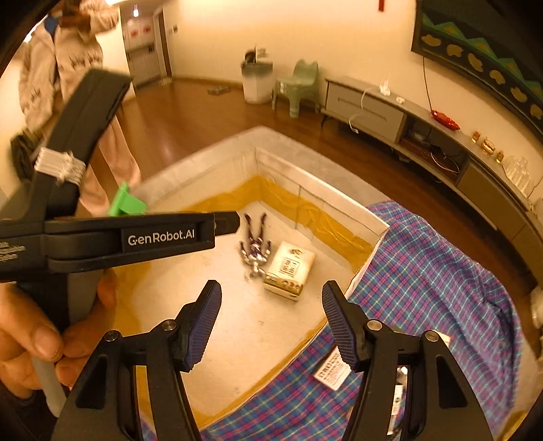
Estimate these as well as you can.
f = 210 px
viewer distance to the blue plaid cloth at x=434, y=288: 27.3 cm
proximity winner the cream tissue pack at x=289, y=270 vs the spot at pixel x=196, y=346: The spot at pixel x=196, y=346
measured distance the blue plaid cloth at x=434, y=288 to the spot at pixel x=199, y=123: 202.7 cm
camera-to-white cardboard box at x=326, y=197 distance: 25.4 cm
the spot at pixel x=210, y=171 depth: 27.5 cm
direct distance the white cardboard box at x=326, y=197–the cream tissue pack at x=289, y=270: 11.0 cm
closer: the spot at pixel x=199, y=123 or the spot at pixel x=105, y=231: The spot at pixel x=105, y=231
